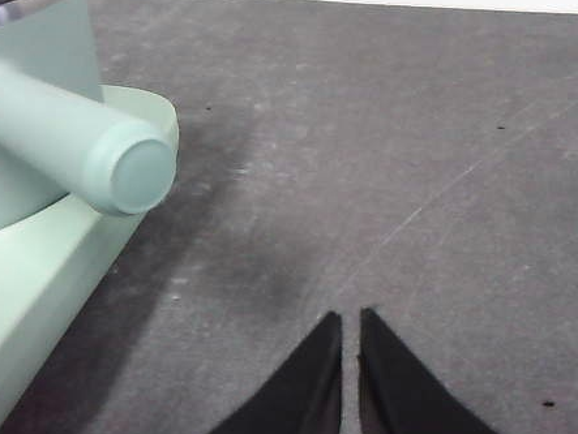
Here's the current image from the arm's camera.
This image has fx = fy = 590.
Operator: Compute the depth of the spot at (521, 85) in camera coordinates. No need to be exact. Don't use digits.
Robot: Forty-eight centimetres
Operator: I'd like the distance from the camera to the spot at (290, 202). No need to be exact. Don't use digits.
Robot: Thirty-six centimetres
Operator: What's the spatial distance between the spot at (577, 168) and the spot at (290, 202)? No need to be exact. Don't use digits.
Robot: Nineteen centimetres
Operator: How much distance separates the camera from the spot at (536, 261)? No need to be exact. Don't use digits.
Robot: Thirty-one centimetres
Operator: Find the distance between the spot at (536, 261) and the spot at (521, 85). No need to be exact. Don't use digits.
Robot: Twenty-three centimetres
